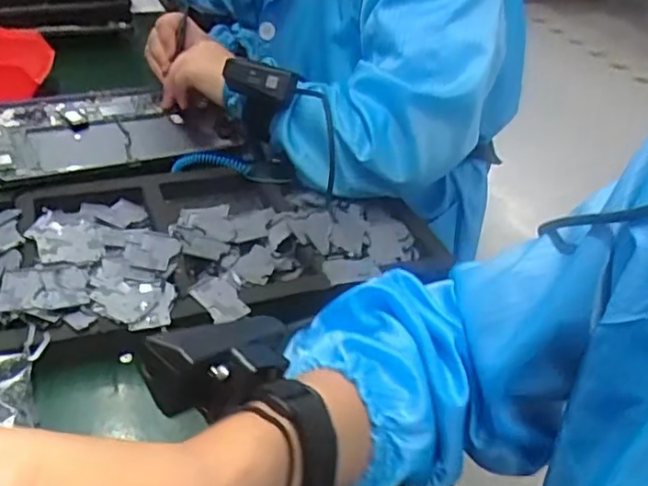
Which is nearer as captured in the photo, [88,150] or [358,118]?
[358,118]

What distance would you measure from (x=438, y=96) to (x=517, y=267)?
0.944 feet

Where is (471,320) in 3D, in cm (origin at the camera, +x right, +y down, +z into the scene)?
(7.8, 4.2, 33.1)

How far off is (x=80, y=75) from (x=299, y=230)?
60.1 centimetres

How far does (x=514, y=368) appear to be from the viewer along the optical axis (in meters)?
0.307

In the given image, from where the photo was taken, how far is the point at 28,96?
764 millimetres

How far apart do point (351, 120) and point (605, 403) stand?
370 mm

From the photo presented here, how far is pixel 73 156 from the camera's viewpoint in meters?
0.660

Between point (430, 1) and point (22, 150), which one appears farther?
point (22, 150)

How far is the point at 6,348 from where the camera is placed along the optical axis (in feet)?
1.443

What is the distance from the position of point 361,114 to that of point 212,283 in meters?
0.210

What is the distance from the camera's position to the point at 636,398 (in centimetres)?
28.1

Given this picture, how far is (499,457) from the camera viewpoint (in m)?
0.350

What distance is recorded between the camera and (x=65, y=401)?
436 mm

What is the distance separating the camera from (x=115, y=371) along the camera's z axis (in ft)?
1.524

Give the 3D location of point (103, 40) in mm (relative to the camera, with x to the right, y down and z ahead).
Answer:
(-345, -310, 1009)

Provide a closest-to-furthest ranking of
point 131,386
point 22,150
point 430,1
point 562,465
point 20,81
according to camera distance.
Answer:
point 562,465
point 131,386
point 430,1
point 22,150
point 20,81

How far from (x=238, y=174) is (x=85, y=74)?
483mm

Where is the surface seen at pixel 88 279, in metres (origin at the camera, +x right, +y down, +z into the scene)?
(-0.190, 0.031, 0.498)

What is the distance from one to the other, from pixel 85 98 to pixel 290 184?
27.2cm

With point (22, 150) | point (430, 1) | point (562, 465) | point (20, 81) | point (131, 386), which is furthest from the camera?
point (20, 81)

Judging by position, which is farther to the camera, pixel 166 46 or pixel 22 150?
pixel 166 46

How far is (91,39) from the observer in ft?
3.170
